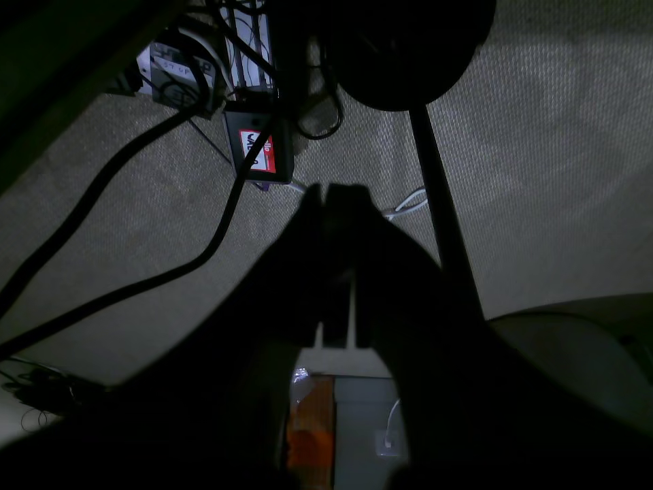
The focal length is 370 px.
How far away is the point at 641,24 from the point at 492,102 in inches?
5.94

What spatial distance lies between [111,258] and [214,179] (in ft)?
0.868

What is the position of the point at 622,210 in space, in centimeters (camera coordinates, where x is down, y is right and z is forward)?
(-5.1, 44.3, 53.3)

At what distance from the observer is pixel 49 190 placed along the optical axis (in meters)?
0.530

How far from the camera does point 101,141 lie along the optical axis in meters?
0.468

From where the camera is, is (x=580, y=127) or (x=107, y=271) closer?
(x=580, y=127)

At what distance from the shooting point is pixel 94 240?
0.606 metres

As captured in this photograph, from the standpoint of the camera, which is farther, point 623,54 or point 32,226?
point 32,226

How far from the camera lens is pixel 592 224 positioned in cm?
55.7

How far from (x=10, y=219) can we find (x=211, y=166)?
337 millimetres

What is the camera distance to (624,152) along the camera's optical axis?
0.461 metres

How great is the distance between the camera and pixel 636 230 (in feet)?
1.850

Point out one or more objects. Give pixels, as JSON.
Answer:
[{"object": "red-labelled box", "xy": [259, 151]}]

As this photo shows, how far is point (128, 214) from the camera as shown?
0.563 m

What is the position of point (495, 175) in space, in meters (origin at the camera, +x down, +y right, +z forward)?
(-0.095, 0.230, 0.495)

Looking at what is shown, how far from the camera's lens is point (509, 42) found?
37.4 cm

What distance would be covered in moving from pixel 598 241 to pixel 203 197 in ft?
2.040
